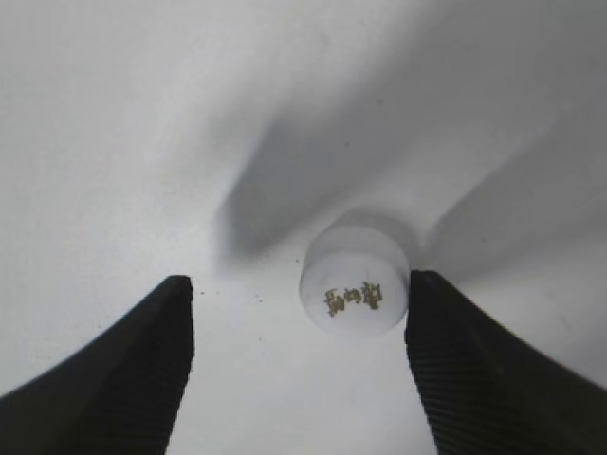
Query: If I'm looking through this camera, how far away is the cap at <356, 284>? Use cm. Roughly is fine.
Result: 10 cm or so.
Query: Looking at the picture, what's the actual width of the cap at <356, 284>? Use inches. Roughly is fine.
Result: My estimate is 1 in.
